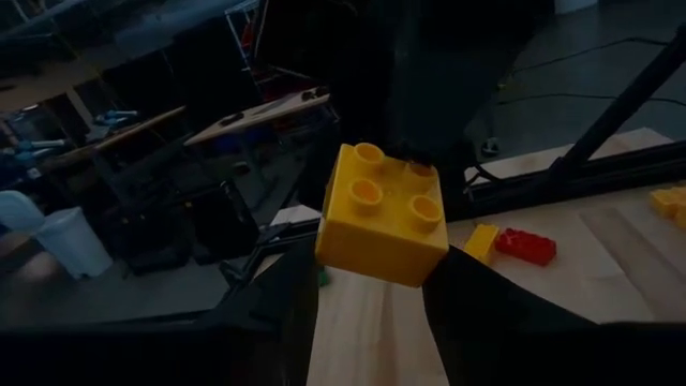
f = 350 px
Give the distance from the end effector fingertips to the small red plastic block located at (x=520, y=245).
405 mm
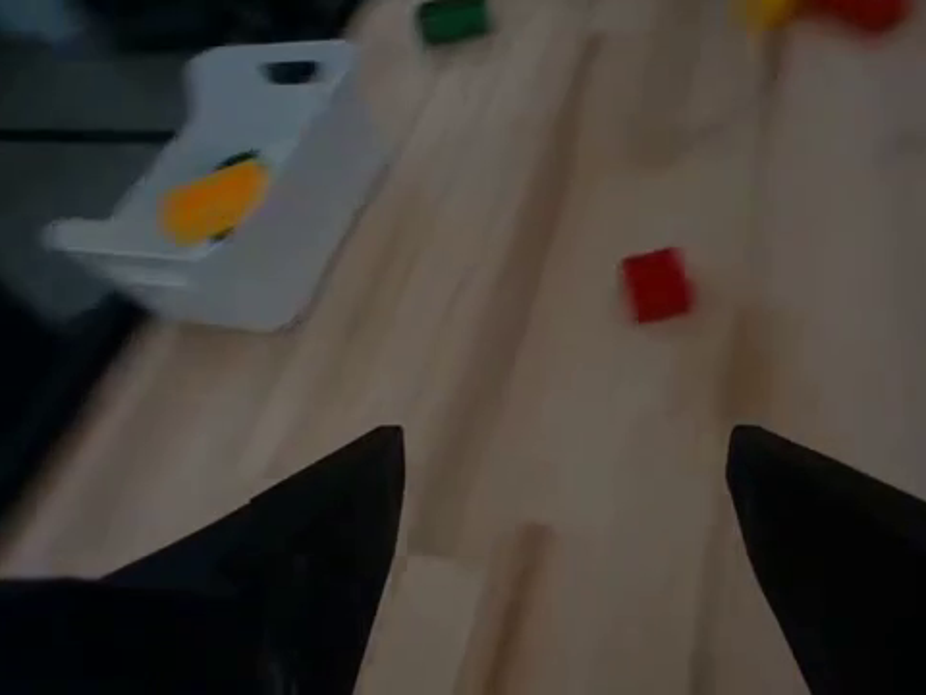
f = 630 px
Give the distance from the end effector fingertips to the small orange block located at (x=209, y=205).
367 mm
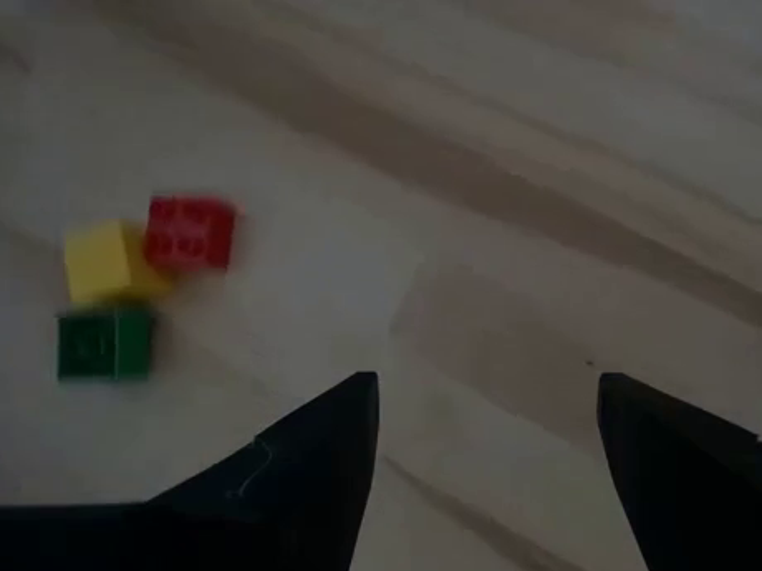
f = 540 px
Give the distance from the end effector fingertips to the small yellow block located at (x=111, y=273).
203 mm
